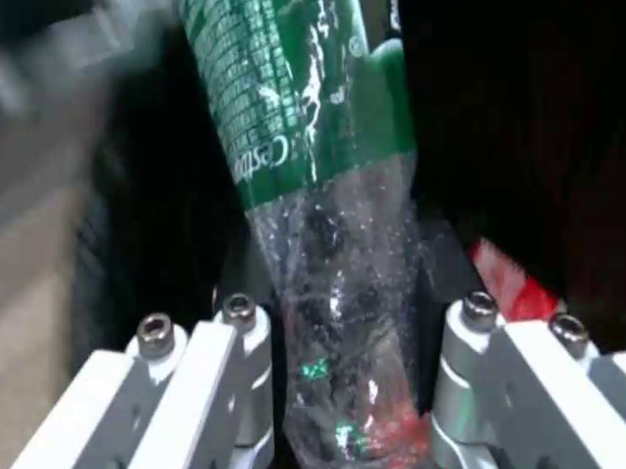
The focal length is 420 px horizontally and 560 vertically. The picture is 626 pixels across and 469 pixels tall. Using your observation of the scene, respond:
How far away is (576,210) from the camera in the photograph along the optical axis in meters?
0.220

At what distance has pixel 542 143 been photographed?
21.8cm

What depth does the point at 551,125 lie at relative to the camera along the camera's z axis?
0.211 metres

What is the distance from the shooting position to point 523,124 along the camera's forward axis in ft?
0.716

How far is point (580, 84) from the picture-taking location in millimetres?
195

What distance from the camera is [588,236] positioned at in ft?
0.716

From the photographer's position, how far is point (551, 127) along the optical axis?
0.693 ft

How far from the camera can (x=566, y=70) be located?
0.643ft
